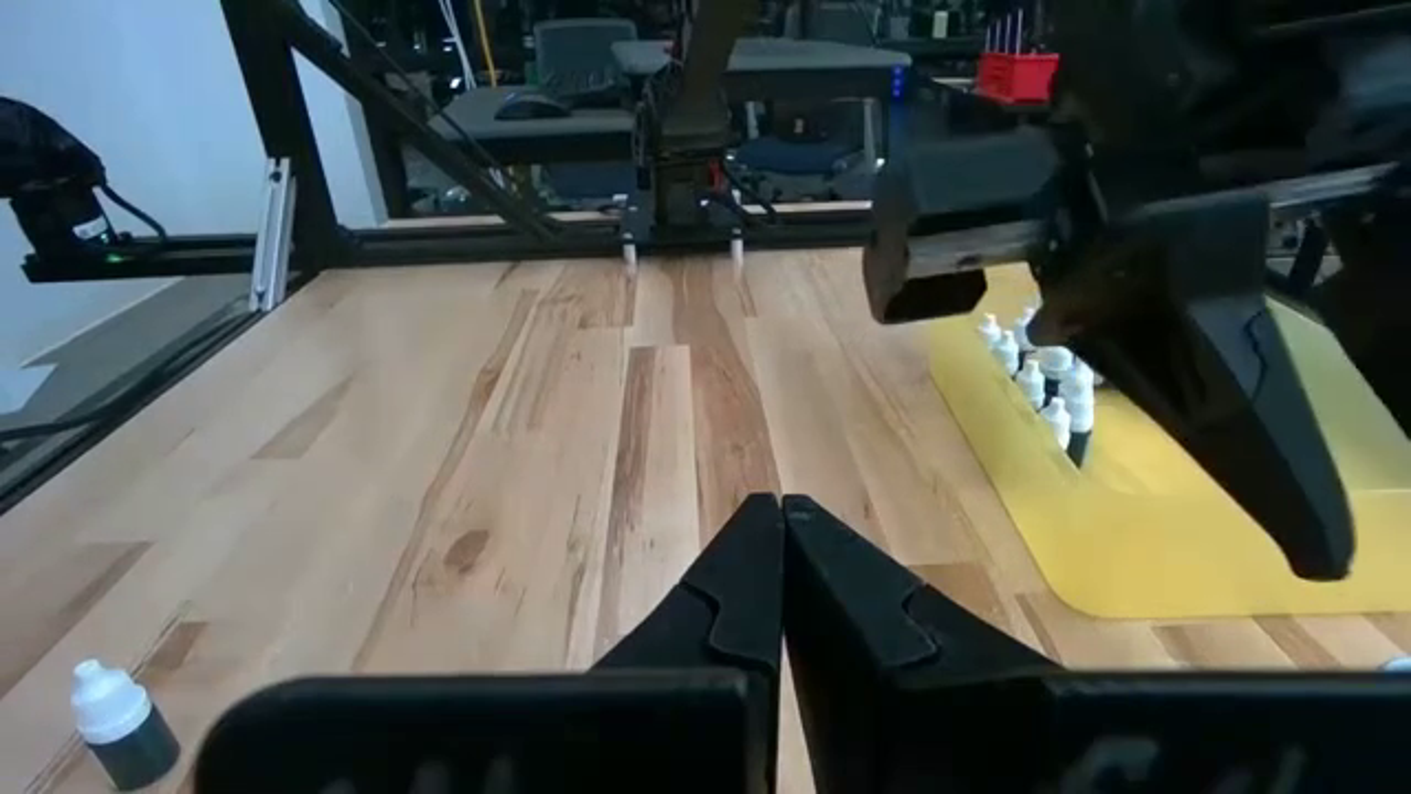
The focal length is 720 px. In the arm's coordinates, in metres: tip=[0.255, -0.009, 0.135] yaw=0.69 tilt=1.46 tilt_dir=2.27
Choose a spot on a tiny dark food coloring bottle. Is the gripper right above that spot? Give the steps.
Tiny dark food coloring bottle: at (124, 731)
Spot straight below the gripper: below the picture
Offset right in the picture: about -0.205 m
Offset up in the picture: about 0.066 m
Picture right, in the arm's axes = (cos(yaw), sin(yaw)) = (cos(0.69), sin(0.69)) = (0.771, 0.637)
Picture up, in the arm's axes = (-sin(yaw), cos(yaw)) = (-0.637, 0.771)
Move = offset right * picture right + offset up * picture up = -0.205 * (0.771, 0.637) + 0.066 * (-0.637, 0.771) = (-0.200, -0.080) m
New position = tip + move = (0.255, -0.009) + (-0.200, -0.080) = (0.055, -0.089) m
Distance to move = sqrt((-0.200)^2 + (-0.080)^2) = 0.215 m
Lined up (within 0.02 m)? 0.215 >= 0.02, so no
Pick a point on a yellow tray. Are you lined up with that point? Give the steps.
Yellow tray: at (1149, 548)
Spot straight below the gripper: below the picture
Offset right in the picture: about 0.149 m
Offset up in the picture: about 0.129 m
Picture right, in the arm's axes = (cos(yaw), sin(yaw)) = (cos(0.69), sin(0.69)) = (0.771, 0.637)
Picture up, in the arm's axes = (-sin(yaw), cos(yaw)) = (-0.637, 0.771)
Move = offset right * picture right + offset up * picture up = 0.149 * (0.771, 0.637) + 0.129 * (-0.637, 0.771) = (0.033, 0.194) m
New position = tip + move = (0.255, -0.009) + (0.033, 0.194) = (0.288, 0.185) m
Distance to move = sqrt(0.033^2 + 0.194^2) = 0.197 m
Lined up (within 0.02 m)? 0.197 >= 0.02, so no
